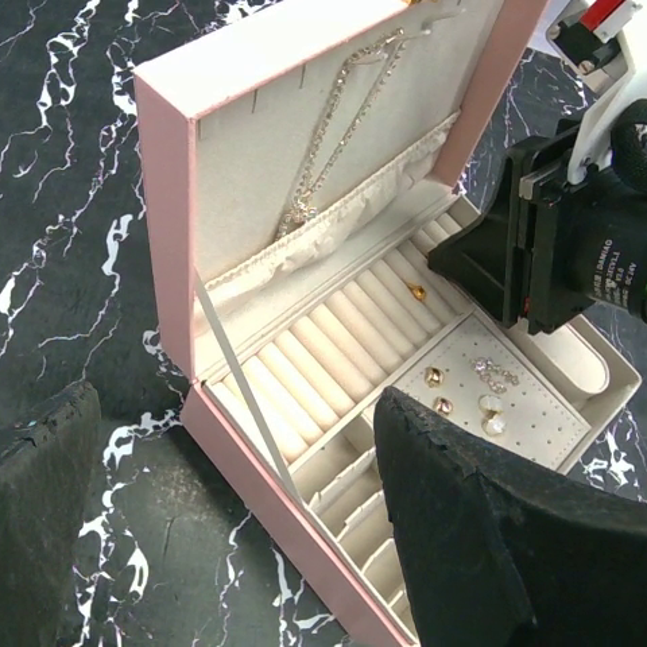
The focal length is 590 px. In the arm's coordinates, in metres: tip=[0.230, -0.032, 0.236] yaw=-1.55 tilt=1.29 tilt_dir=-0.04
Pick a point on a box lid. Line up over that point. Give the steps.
Box lid: at (232, 93)
Going straight down, the gripper lands at: (167, 503)
Gap right in the picture ≈ -0.004 m
Gap up in the picture ≈ 0.087 m
Picture right, in the arm's axes = (cos(yaw), sin(yaw)) = (cos(-1.55), sin(-1.55)) = (0.021, -1.000)
Picture up, in the arm's axes = (-sin(yaw), cos(yaw)) = (1.000, 0.021)
Move = gap right · picture right + gap up · picture up = -0.004 · (0.021, -1.000) + 0.087 · (1.000, 0.021) = (0.087, 0.006) m
New position = tip + move = (0.230, -0.032) + (0.087, 0.006) = (0.317, -0.026) m
Distance to move = √(0.087² + 0.006²) = 0.087 m
Lined up before the move (within 0.02 m)? 0.087 ≥ 0.02, so no
